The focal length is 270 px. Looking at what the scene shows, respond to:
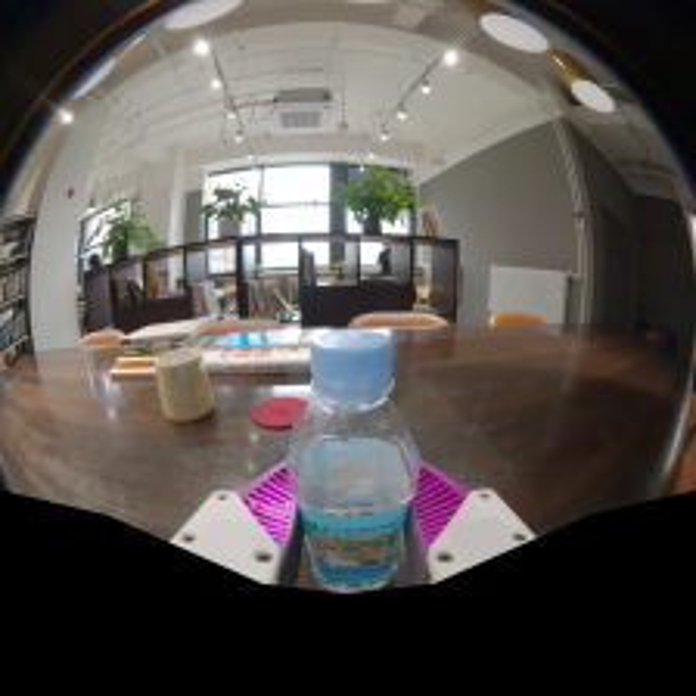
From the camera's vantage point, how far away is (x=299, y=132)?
10.009 ft

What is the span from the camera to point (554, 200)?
2.066m

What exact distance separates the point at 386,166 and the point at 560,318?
17.053 ft

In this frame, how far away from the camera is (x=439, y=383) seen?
47.3 cm

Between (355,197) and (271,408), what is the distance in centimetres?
176.2

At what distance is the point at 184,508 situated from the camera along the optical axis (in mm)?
186

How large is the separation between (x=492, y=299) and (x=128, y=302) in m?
4.330

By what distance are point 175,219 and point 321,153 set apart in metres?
3.548

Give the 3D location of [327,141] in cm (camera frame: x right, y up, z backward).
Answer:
(-46.8, 458.2, -474.3)

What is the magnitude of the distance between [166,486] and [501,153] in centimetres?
455.8

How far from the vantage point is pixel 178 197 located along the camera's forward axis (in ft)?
14.754

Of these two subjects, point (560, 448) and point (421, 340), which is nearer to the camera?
point (560, 448)

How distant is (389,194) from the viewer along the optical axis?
1669 millimetres

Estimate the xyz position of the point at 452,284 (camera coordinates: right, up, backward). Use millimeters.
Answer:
(773, 471, -1900)

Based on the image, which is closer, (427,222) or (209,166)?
(427,222)

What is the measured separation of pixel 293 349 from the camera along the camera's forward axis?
0.581 m

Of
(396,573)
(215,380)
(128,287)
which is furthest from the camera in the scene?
(128,287)

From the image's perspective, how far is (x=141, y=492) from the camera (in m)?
0.186

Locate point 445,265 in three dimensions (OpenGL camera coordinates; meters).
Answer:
(0.752, 0.632, -1.952)

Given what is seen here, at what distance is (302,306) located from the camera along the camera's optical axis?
65.29 inches

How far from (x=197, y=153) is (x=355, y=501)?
701.6cm

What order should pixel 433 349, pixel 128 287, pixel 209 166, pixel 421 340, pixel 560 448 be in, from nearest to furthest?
1. pixel 560 448
2. pixel 433 349
3. pixel 421 340
4. pixel 128 287
5. pixel 209 166

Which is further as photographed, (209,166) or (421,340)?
(209,166)
